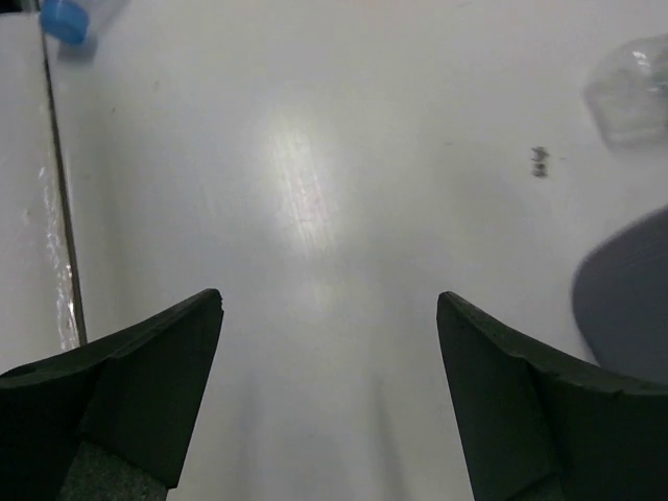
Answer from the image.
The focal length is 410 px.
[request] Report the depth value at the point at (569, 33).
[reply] Roughly 39.1 centimetres.
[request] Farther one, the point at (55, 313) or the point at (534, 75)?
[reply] The point at (534, 75) is the more distant one.
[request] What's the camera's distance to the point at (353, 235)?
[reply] Depth: 32.5 centimetres.
